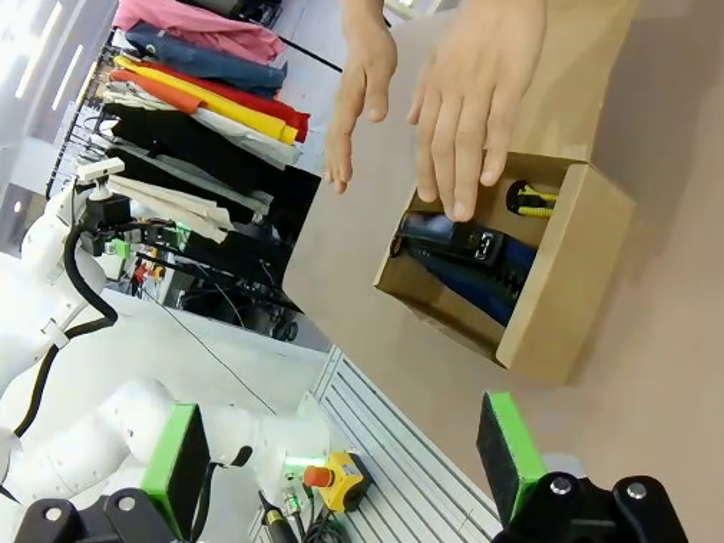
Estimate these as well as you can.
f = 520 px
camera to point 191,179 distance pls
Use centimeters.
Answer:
192 cm
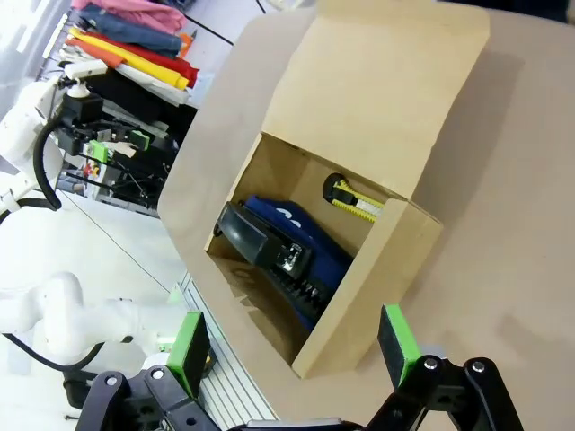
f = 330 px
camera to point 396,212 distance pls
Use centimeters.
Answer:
24 cm
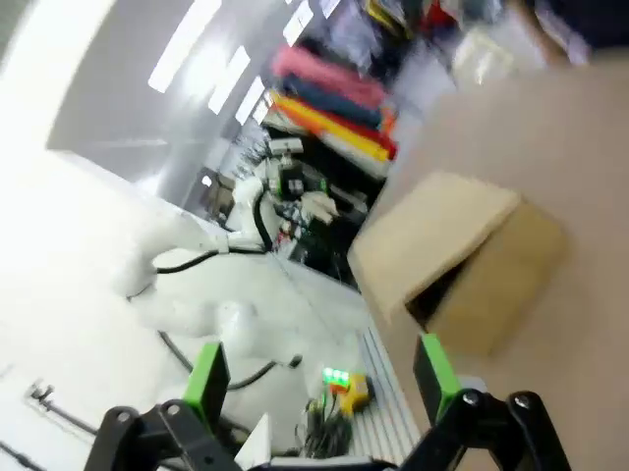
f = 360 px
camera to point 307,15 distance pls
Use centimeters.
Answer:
525 cm
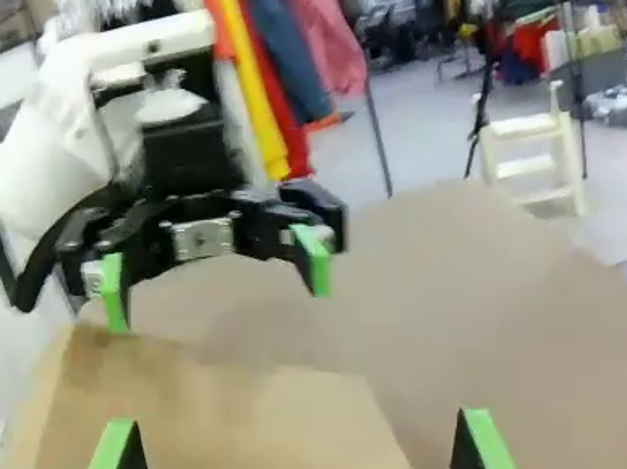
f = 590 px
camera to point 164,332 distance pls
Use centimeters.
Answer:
65 cm
